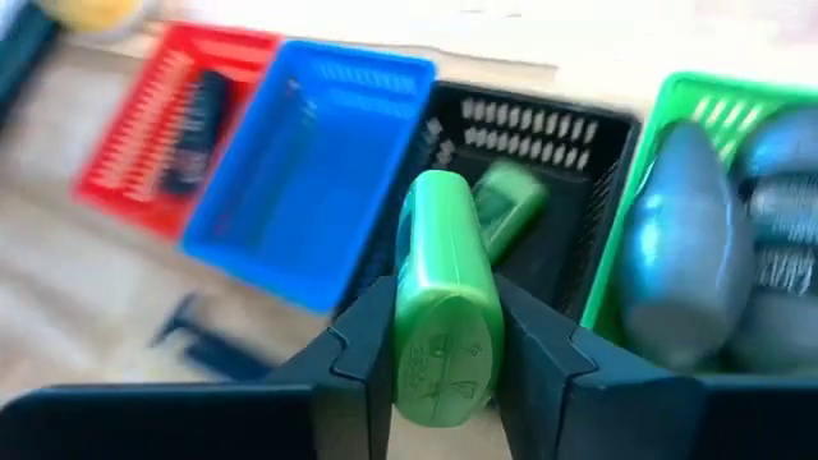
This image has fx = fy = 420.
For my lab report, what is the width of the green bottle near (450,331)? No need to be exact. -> 2cm
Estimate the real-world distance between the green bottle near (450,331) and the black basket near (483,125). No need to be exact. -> 20cm
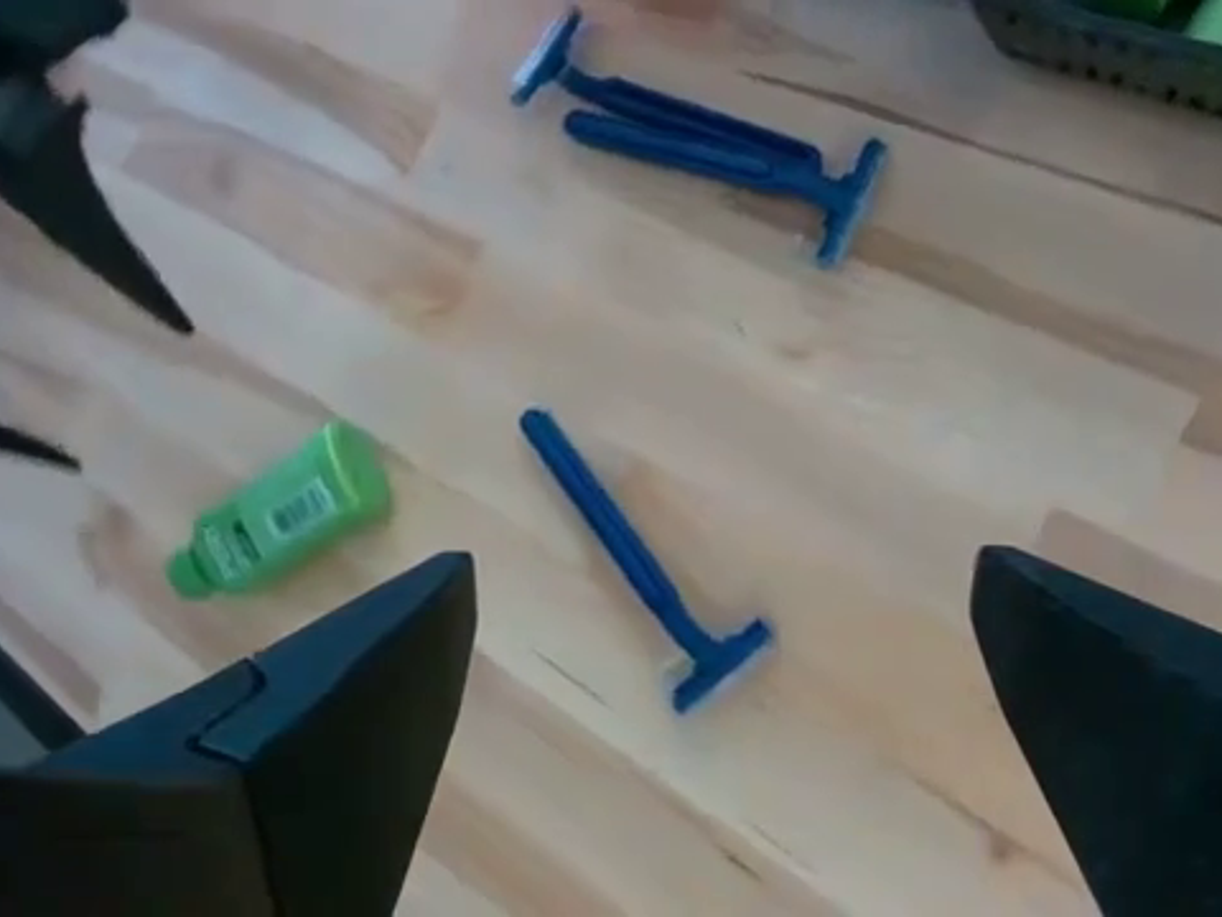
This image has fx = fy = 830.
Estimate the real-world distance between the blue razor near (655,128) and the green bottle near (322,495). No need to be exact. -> 18cm
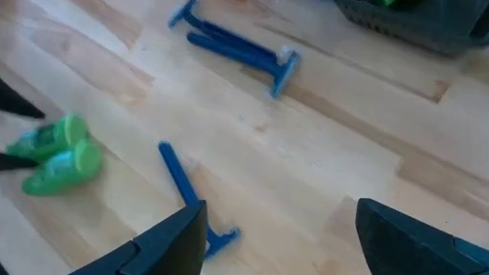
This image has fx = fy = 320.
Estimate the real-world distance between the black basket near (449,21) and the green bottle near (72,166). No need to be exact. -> 34cm
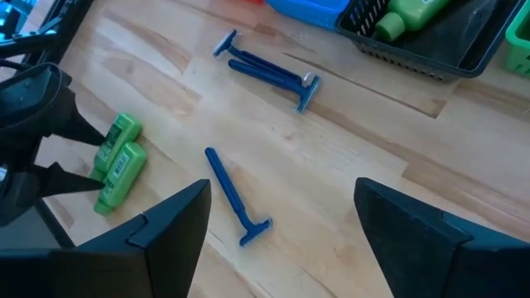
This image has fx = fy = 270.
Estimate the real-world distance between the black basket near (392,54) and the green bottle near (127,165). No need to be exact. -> 31cm
